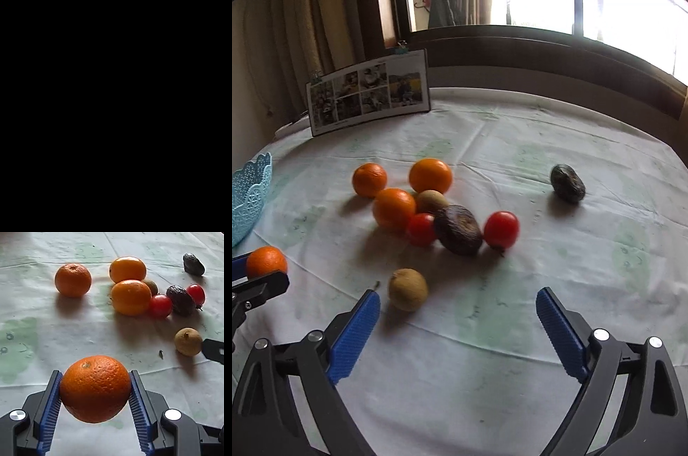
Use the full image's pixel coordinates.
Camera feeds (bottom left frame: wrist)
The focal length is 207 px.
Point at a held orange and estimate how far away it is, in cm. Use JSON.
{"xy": [95, 388], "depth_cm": 9.8}
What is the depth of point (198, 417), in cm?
14.4
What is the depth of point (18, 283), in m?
0.235
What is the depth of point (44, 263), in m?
0.273
